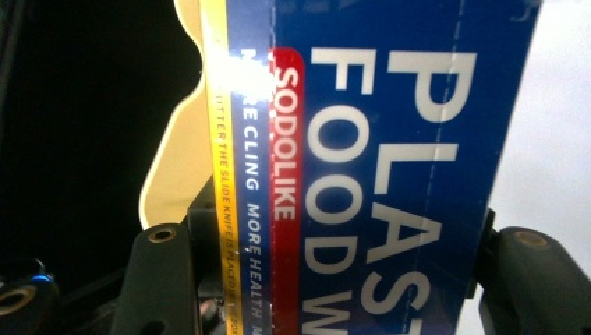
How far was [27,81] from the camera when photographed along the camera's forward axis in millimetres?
763

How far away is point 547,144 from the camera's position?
0.229m

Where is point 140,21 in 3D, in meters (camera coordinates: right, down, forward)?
(-0.442, -0.415, 0.859)

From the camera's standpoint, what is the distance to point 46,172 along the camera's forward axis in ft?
2.820

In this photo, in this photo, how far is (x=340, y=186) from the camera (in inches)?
2.39

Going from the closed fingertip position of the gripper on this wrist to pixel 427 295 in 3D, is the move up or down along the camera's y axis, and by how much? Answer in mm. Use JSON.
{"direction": "down", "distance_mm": 24}

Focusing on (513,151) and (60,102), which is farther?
(60,102)

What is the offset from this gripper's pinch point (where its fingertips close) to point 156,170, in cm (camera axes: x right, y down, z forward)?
(-19.2, -0.1, 28.8)

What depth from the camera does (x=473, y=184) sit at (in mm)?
63

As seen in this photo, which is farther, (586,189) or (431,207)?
(586,189)

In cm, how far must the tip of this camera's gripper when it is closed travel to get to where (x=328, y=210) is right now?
5.0

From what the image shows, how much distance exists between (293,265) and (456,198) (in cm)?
3.8

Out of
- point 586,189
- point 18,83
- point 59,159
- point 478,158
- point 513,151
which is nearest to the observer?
point 478,158

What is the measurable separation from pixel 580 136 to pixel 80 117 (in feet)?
3.437

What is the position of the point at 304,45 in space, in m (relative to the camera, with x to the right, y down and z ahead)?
(0.002, -0.021, 0.051)

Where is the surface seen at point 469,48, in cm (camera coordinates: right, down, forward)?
(3.0, -2.1, 5.3)

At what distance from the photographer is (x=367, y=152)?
0.192ft

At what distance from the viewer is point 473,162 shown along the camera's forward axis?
6.1cm

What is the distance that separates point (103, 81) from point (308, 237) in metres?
0.999

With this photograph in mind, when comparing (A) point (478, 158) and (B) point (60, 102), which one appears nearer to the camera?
(A) point (478, 158)

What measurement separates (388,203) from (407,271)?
1.9 cm

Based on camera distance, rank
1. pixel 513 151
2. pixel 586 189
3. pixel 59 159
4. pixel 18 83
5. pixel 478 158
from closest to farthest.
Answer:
pixel 478 158, pixel 586 189, pixel 513 151, pixel 18 83, pixel 59 159

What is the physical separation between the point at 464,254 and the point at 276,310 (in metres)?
0.045

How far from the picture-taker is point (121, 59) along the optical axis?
86.4 cm

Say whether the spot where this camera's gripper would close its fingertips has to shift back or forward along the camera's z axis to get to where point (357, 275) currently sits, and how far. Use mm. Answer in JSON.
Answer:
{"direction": "back", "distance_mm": 44}

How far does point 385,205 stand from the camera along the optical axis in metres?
0.063
